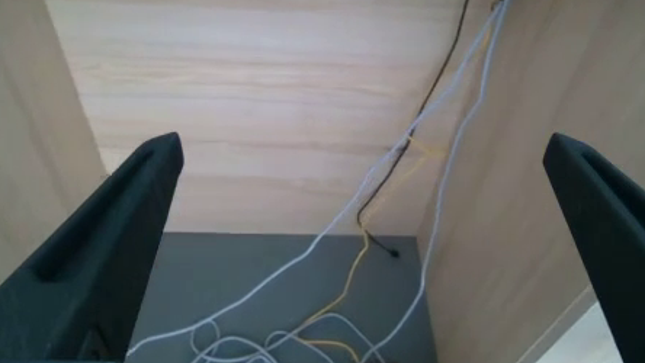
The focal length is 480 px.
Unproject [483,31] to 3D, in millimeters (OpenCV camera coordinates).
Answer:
(255, -239, 781)

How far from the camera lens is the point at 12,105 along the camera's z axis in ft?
2.253

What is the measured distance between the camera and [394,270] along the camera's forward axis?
1.156m

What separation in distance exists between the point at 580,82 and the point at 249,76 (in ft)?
1.732

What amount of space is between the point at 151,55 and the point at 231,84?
140mm

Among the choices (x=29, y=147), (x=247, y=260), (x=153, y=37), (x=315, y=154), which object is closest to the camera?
(x=29, y=147)

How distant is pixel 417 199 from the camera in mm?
1121

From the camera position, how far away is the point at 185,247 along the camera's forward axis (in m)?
1.151

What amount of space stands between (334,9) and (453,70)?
23.9 centimetres

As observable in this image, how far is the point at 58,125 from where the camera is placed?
0.813 meters

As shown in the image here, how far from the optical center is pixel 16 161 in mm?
695

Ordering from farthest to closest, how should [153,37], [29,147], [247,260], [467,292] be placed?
[247,260] > [467,292] > [153,37] > [29,147]

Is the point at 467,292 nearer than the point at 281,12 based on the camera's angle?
No

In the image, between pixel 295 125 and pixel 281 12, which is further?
pixel 295 125

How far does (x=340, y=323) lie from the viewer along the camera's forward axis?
42.11 inches

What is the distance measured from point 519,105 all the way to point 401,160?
0.351 m

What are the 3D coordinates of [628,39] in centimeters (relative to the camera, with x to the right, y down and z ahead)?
(30.9, -14.3, 49.1)

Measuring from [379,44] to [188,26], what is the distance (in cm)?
31.5

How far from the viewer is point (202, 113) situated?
0.922m

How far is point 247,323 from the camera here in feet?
3.457

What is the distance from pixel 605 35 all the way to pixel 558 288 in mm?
308

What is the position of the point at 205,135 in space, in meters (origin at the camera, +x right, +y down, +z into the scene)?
(-0.232, -0.085, 0.961)
